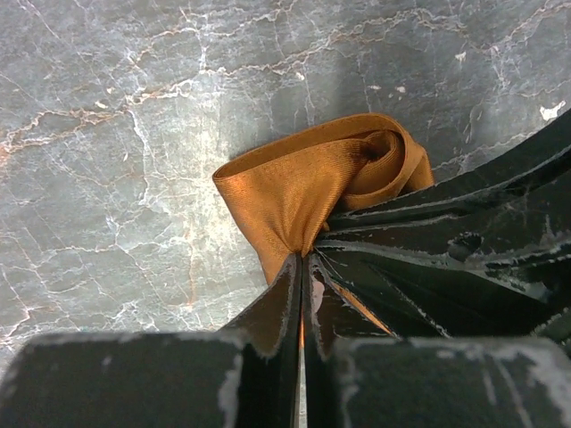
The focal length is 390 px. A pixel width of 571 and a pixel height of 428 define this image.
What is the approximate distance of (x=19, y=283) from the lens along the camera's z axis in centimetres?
18.2

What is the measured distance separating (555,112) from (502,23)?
0.044 m

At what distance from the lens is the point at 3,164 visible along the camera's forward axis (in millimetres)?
164

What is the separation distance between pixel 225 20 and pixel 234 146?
47 mm

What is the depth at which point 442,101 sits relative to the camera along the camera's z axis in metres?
0.154

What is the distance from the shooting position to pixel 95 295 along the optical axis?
184 millimetres

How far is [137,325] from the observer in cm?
18.9

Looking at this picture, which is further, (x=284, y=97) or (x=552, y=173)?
(x=284, y=97)

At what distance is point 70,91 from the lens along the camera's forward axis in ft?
0.507

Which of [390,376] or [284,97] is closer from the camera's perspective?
[390,376]

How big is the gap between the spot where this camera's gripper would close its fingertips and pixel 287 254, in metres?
0.007

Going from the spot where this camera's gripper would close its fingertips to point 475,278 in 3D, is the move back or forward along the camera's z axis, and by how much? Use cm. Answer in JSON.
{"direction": "back", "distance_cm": 5.5}

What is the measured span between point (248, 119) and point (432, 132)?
7.6 centimetres

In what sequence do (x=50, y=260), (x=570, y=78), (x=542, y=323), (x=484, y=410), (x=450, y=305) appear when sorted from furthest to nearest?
1. (x=50, y=260)
2. (x=570, y=78)
3. (x=450, y=305)
4. (x=542, y=323)
5. (x=484, y=410)

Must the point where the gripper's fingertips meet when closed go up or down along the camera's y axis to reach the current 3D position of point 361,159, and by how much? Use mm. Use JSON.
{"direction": "up", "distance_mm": 40}

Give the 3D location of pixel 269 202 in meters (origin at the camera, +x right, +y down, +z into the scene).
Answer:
(-0.006, -0.004, 0.150)

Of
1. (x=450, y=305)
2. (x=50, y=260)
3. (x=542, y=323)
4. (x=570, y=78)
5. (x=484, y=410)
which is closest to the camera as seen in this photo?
(x=484, y=410)

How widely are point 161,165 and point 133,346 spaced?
5.47 inches

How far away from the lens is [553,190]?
0.079m

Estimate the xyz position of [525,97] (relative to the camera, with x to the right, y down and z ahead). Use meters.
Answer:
(0.099, -0.048, 0.152)

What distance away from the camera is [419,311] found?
0.120 metres

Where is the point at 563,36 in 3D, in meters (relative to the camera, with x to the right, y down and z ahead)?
(0.110, -0.070, 0.145)

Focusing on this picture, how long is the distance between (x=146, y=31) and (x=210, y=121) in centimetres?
3.9

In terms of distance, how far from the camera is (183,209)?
170 millimetres

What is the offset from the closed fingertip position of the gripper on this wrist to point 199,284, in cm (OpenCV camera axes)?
(-4.7, 1.4, 3.3)

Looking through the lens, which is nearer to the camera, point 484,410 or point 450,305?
point 484,410

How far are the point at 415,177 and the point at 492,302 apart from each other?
0.061m
